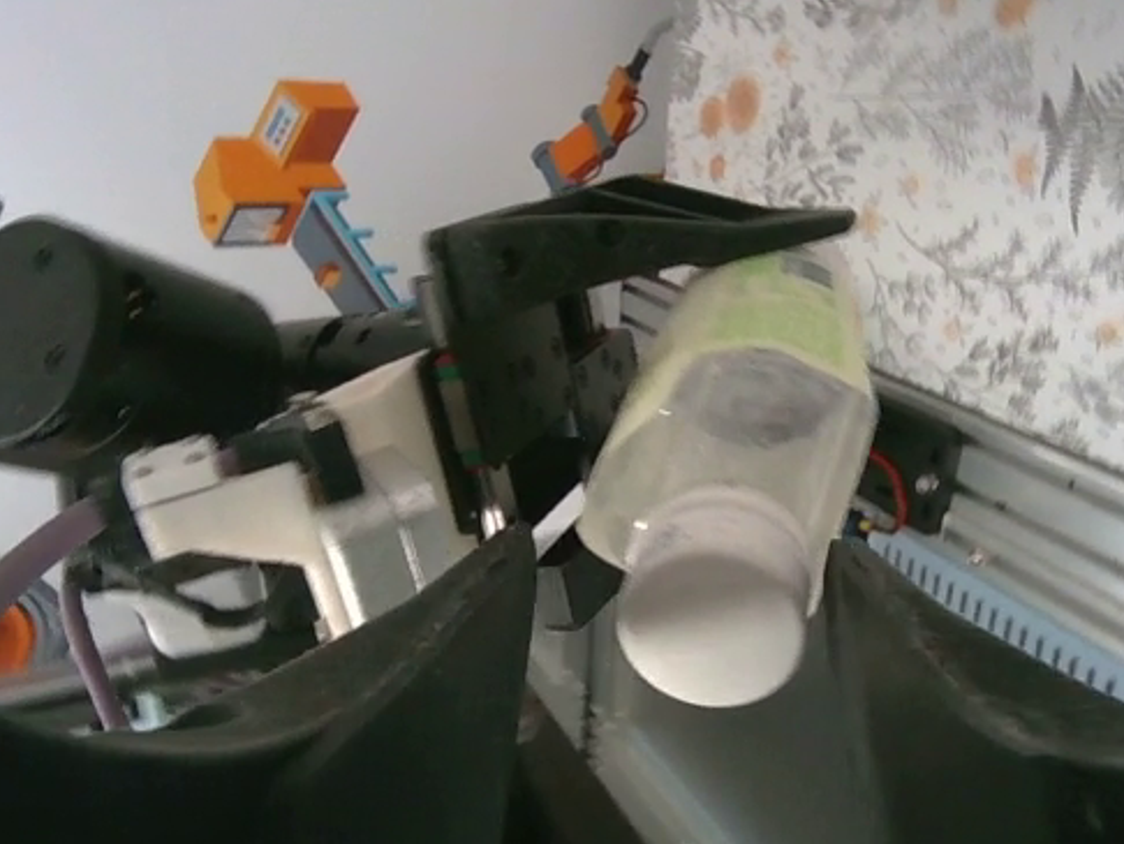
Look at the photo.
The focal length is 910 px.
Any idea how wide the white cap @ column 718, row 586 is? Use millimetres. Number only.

29

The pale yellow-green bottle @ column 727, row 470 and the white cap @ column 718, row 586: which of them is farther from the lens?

pale yellow-green bottle

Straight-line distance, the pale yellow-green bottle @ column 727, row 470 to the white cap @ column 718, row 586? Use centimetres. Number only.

3.2

